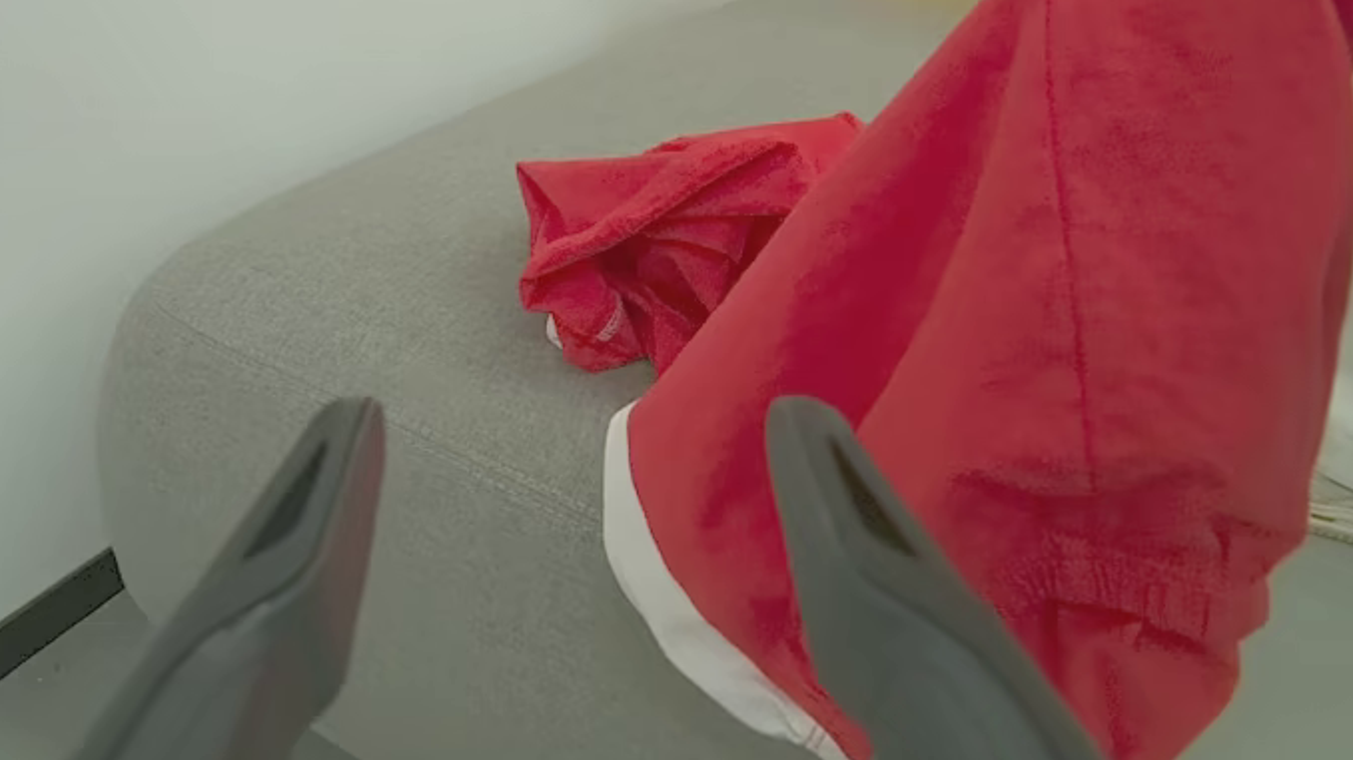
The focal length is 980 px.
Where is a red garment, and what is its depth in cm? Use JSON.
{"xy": [1050, 280], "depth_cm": 21.5}
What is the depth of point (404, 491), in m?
0.45
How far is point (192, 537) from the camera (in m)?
0.52
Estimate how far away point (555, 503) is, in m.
0.42
